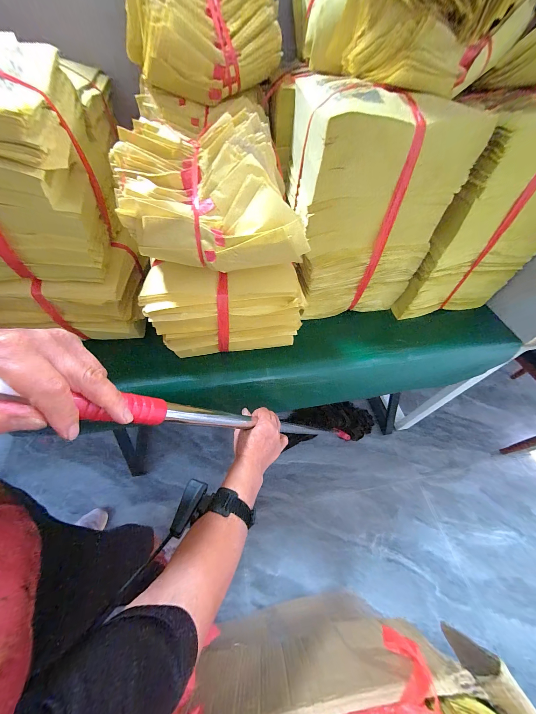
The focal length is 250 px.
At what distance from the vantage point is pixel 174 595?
0.803ft

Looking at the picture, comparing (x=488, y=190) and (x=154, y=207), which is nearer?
(x=154, y=207)

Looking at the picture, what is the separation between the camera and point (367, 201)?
1.346 ft

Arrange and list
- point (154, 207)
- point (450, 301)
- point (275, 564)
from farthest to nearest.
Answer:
point (275, 564)
point (450, 301)
point (154, 207)

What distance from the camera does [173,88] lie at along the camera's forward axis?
0.428m

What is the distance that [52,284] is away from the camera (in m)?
0.419

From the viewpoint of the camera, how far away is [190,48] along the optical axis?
0.378 meters

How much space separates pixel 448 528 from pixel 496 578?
201mm

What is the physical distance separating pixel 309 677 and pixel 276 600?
22.41 inches

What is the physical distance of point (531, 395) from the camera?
1.536m

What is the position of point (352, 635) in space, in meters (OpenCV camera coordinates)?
(0.175, 0.576, 0.507)

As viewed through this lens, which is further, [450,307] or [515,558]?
[515,558]

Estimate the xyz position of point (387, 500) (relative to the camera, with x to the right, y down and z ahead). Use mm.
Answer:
(517, 623, 1061)

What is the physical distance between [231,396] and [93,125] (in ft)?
1.907

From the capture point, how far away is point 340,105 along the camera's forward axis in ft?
1.142

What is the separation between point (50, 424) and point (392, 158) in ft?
1.708

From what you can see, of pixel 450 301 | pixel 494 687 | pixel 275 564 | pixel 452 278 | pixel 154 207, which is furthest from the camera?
pixel 275 564

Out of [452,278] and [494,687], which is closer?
[494,687]

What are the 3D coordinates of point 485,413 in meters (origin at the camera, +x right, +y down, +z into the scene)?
(1.189, 0.311, 1.341)

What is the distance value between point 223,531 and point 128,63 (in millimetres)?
806

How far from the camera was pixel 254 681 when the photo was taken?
41.3 cm

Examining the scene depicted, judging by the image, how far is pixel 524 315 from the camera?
1.982 feet

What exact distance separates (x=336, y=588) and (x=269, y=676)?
2.001 feet
